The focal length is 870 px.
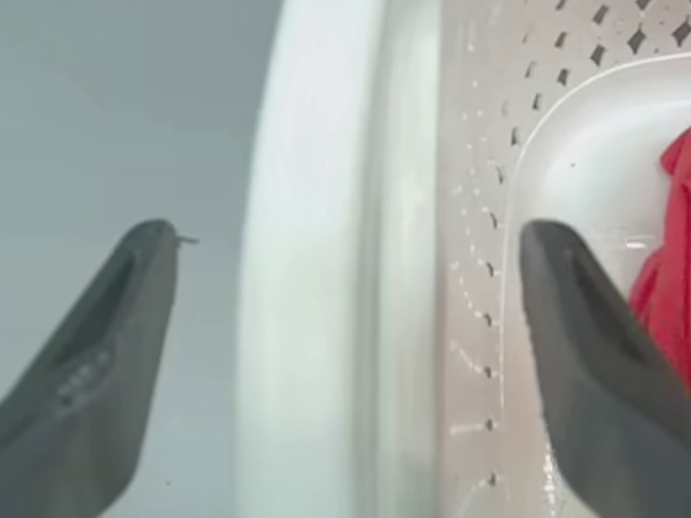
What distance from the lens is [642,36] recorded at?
200mm

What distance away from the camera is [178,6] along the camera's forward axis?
264 millimetres

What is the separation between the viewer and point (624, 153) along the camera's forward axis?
8.29 inches

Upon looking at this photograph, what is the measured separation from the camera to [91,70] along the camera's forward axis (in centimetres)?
26.3

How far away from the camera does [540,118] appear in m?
0.203

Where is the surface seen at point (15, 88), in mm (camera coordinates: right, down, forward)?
(-101, -52, 263)

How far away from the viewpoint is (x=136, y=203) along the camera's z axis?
0.255 meters

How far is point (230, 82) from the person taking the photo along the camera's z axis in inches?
10.20

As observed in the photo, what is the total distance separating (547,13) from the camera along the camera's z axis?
18.3 cm

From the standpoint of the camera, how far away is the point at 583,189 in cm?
21.0
